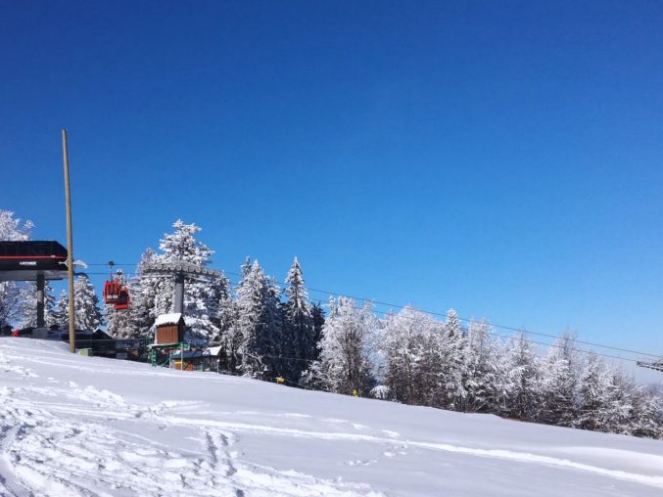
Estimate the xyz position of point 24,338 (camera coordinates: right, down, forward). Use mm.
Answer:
(-17384, 5147, 33092)

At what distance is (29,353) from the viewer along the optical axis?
2389 cm

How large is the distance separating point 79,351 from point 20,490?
29179 mm

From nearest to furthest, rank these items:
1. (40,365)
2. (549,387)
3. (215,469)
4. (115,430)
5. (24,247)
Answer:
(215,469) < (115,430) < (40,365) < (24,247) < (549,387)

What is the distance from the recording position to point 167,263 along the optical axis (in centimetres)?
4091

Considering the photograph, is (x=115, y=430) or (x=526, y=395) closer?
(x=115, y=430)

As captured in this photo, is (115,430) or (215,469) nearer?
(215,469)

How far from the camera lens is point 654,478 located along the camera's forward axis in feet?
33.2

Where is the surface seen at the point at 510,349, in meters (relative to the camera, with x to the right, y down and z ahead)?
(17.61, 10.01, 59.09)

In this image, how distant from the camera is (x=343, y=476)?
8.25m

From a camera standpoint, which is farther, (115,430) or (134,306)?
(134,306)

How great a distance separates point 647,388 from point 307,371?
1421 inches

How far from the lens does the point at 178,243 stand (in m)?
53.0

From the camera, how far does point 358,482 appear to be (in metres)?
7.95

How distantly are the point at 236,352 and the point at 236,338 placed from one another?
1.75m

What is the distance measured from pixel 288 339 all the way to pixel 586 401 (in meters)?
28.5

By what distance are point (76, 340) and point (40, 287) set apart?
6.48 meters

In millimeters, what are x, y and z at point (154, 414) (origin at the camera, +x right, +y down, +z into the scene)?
(-3916, 3668, 12955)

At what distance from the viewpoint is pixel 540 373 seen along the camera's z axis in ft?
186

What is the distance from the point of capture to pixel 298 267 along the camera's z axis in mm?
62458

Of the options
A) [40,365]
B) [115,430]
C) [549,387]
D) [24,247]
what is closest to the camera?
[115,430]

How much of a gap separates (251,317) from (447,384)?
1889 cm

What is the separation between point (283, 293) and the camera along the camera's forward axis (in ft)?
208
